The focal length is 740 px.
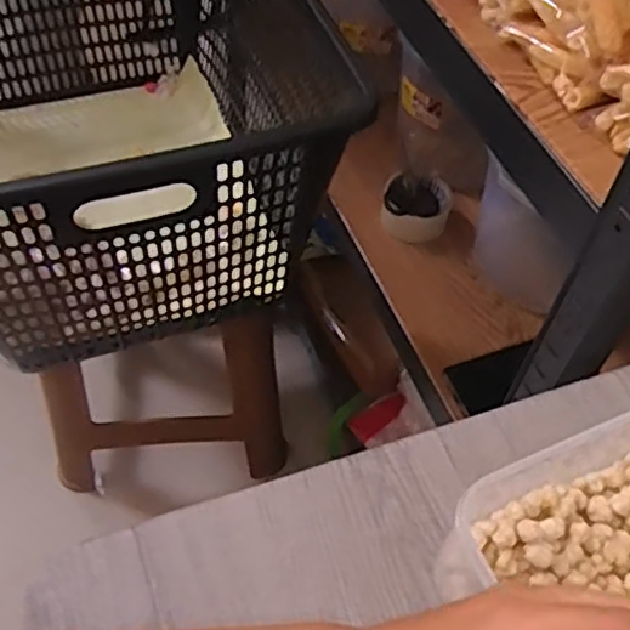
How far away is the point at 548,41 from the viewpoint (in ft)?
1.76

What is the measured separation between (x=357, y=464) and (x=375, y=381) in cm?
77.9

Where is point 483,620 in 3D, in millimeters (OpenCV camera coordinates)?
(59, 106, 257)

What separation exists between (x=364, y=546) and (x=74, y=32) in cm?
92.5

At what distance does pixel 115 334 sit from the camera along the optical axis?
2.564 feet

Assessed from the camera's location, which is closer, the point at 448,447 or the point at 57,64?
the point at 448,447

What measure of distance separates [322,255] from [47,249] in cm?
73.4

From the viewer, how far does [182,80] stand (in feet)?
3.75

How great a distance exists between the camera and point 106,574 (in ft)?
1.33

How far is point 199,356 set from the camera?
146.0 cm

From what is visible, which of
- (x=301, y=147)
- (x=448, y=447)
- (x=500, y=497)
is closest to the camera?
(x=500, y=497)

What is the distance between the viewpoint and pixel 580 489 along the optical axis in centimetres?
41.8

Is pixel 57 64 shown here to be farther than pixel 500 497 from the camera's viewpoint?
Yes

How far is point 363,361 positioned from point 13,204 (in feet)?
2.54

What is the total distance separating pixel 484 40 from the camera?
0.58 m

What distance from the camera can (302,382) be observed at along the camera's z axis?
4.421 ft

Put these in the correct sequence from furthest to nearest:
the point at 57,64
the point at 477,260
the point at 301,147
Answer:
the point at 57,64, the point at 477,260, the point at 301,147

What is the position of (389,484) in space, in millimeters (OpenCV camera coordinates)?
(45, 101, 443)

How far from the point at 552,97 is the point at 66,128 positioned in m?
0.77

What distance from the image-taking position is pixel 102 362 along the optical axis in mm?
1359

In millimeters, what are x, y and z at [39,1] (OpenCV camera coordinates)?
(-375, -430, 1022)

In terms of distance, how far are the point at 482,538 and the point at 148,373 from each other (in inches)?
44.13
